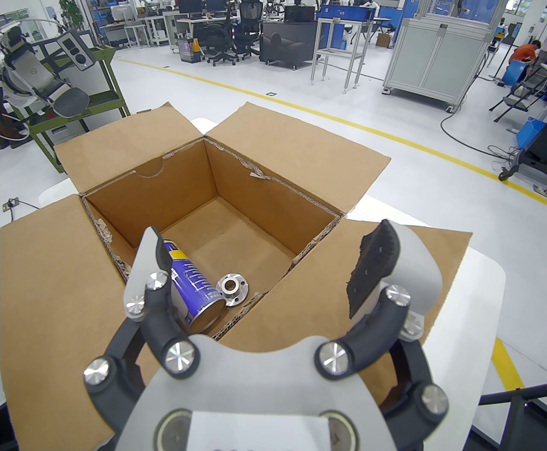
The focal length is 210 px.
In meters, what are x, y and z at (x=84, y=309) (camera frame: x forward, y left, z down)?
(0.182, 0.166, 0.085)

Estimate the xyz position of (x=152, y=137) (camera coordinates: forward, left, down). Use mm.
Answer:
(369, 204, -147)

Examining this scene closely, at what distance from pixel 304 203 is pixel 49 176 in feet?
7.18

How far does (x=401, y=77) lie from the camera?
98.86 inches

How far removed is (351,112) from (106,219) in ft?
8.86

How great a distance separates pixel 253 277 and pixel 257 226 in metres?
0.12

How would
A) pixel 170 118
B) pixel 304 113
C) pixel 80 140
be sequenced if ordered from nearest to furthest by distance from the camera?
pixel 80 140, pixel 170 118, pixel 304 113

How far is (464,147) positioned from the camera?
5.982 feet

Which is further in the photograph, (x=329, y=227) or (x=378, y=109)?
(x=378, y=109)

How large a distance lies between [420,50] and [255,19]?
3181 mm

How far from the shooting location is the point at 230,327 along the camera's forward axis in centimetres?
18.3

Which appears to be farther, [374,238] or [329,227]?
[329,227]

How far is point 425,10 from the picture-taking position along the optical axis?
1978mm

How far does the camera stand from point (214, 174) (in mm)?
452

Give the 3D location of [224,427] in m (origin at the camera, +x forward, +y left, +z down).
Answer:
(0.044, 0.009, 0.048)

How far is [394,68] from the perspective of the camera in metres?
2.51

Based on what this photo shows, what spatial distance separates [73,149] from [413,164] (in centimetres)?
208.6

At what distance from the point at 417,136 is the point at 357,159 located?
231.4 centimetres

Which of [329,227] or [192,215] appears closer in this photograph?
[329,227]

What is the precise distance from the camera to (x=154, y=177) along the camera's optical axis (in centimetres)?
36.3

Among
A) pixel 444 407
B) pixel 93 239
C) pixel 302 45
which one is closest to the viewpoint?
pixel 444 407

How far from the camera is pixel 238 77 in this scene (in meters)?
3.36

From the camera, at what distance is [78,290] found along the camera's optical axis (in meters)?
0.19
